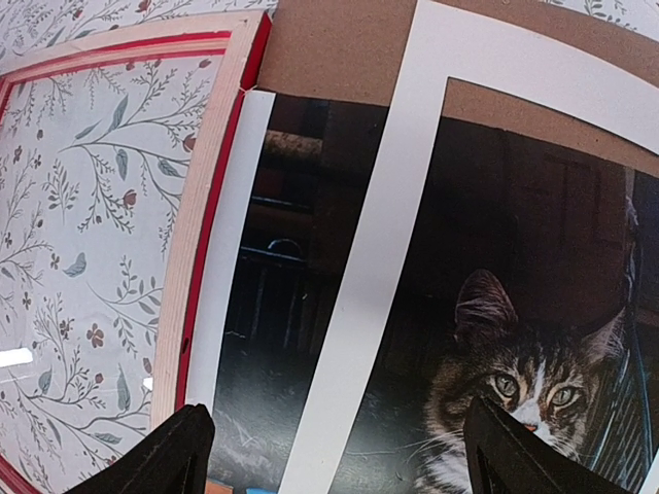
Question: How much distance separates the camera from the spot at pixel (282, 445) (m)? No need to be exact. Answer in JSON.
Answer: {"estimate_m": 0.16}

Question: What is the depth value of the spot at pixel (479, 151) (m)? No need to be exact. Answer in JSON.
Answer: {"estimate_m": 0.16}

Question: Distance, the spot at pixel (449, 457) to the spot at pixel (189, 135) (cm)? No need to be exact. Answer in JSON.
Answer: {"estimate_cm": 23}

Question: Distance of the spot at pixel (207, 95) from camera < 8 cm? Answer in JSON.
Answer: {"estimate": false}

